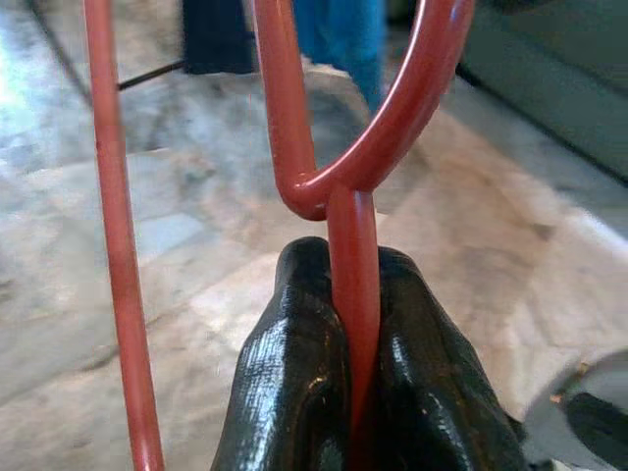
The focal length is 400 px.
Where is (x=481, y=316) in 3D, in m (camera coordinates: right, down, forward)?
(0.334, 0.166, 0.807)

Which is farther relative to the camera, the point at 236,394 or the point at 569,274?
the point at 569,274

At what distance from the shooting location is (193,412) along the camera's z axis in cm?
69.1

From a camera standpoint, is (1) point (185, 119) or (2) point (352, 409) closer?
(2) point (352, 409)

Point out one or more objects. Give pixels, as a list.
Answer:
- red hanger [355,285]

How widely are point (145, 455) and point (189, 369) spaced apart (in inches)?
26.16

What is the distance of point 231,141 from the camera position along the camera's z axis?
3.320ft

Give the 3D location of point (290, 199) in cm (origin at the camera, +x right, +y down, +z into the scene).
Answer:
(-0.5, -0.7, 7.3)

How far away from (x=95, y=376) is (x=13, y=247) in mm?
354

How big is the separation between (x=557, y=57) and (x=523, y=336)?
62.6 cm

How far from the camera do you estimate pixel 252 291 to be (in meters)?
0.81

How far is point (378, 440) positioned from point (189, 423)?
721mm

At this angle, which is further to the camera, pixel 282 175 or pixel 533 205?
pixel 533 205

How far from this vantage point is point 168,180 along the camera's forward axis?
939mm

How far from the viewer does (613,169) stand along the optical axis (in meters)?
0.95

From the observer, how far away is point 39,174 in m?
0.93

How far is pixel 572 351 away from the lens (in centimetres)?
78.4

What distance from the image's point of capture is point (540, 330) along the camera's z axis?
2.626ft
